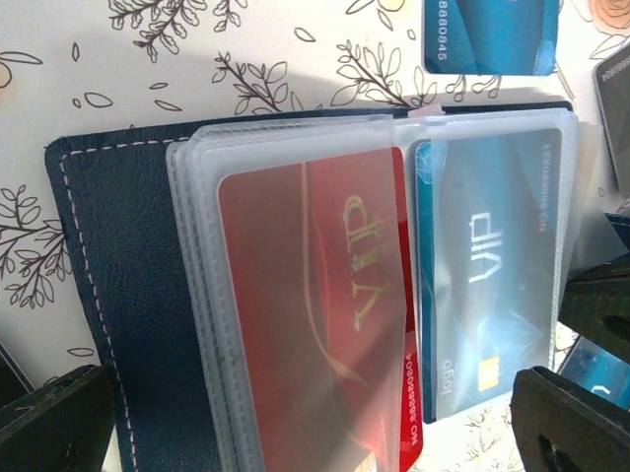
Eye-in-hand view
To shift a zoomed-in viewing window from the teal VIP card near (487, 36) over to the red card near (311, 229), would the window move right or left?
left
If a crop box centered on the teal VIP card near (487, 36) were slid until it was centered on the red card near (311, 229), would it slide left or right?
left
